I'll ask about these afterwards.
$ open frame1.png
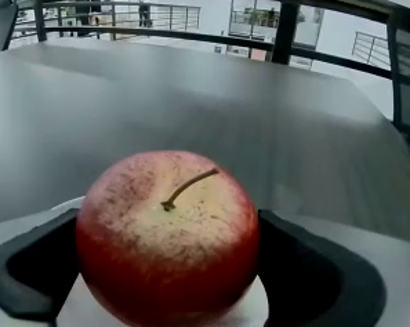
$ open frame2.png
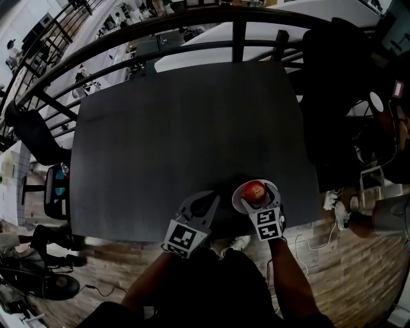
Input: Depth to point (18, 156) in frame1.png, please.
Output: 0.176m.
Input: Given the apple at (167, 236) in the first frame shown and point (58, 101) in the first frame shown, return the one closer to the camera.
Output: The apple at (167, 236) in the first frame shown.
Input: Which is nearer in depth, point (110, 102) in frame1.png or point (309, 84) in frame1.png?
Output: Point (110, 102) in frame1.png.
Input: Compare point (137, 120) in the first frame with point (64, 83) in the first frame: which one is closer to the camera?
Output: Point (137, 120) in the first frame.
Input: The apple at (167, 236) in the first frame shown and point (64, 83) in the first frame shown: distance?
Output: 0.423m.
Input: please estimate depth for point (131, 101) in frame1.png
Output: 0.307m.
